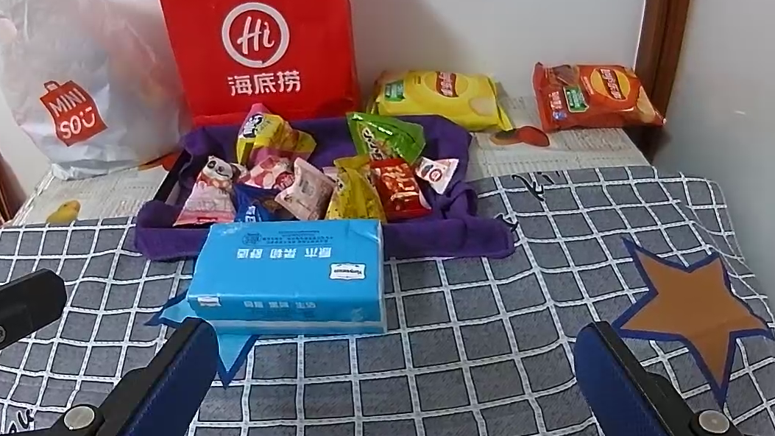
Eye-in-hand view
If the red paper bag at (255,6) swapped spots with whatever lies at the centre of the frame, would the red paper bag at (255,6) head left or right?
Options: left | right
right
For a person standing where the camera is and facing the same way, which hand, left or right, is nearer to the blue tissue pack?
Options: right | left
left
